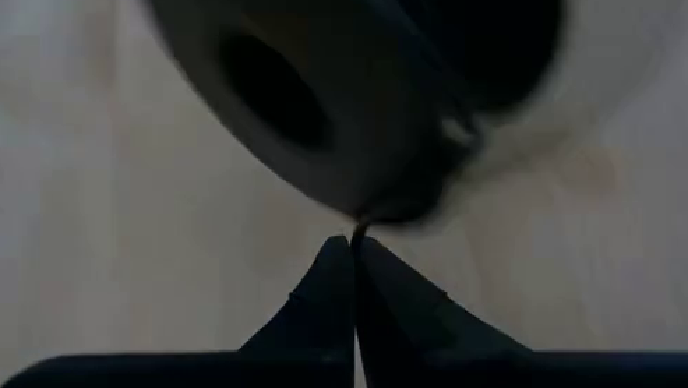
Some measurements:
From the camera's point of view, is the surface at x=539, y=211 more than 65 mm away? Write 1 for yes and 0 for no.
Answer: 1
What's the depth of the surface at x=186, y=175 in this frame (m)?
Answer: 0.184 m from the camera.
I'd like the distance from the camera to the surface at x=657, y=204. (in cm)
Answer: It's roughly 13.4 cm from the lens.
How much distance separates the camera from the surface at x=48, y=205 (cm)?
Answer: I'd say 20.2 cm.
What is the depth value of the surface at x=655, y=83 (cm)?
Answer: 14.5 cm or so.
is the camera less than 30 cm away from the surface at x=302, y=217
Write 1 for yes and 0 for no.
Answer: 1
